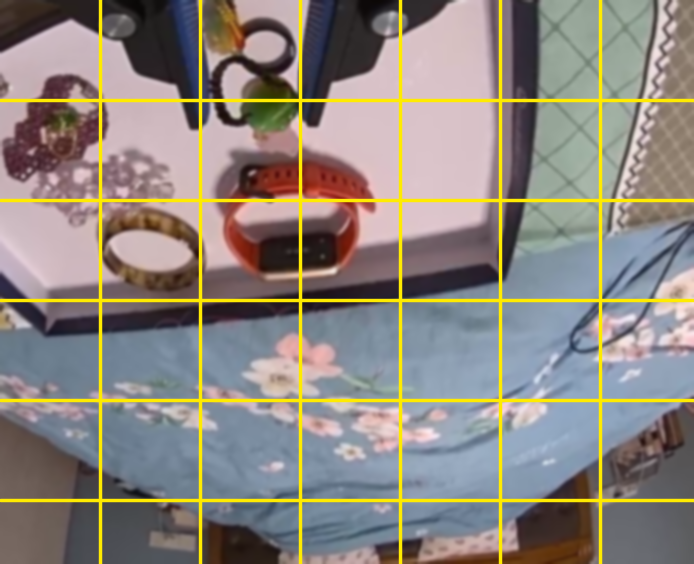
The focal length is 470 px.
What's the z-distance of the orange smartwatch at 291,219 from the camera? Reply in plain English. It's roughly 24.1 centimeters from the lens.
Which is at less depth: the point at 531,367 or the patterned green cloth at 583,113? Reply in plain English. The patterned green cloth at 583,113, by the look of it.
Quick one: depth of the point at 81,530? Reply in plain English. Close to 202.7 centimeters.
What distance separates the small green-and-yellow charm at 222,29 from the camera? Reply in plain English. 14.0 centimeters.
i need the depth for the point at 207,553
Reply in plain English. It's about 196.0 centimeters away.
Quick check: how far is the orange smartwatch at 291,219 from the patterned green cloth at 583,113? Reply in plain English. Close to 16.0 centimeters.
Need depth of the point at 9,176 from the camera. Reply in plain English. It's about 18.4 centimeters away.
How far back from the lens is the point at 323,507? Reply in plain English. Approximately 149.1 centimeters.
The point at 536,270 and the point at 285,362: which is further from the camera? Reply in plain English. That's the point at 285,362.
